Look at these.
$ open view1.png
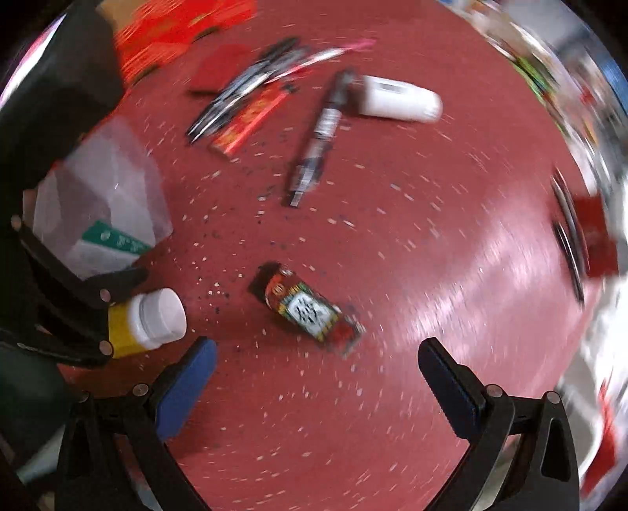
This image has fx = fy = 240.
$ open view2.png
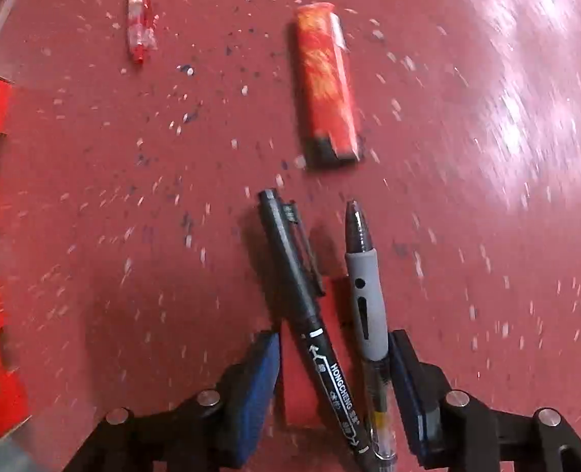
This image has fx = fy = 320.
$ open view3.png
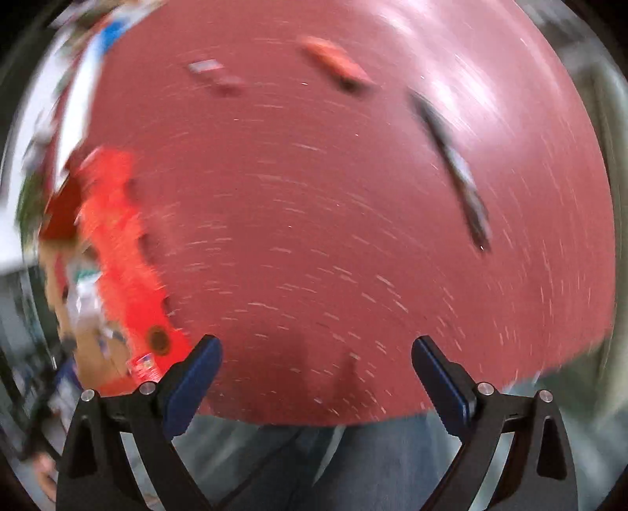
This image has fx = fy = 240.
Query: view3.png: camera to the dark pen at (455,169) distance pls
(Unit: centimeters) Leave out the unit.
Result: 15.8
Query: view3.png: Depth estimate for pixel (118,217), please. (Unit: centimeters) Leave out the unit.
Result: 18.8
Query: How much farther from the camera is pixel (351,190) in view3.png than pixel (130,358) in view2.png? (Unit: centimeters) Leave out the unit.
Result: 3.0
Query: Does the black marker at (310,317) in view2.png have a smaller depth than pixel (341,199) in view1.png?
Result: Yes
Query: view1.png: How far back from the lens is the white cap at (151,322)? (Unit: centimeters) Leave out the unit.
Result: 12.1
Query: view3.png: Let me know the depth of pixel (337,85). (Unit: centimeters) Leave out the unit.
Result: 16.2
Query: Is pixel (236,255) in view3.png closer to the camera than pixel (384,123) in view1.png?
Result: No
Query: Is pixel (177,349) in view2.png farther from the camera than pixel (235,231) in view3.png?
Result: No
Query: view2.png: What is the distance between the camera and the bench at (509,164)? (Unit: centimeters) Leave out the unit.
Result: 11.1
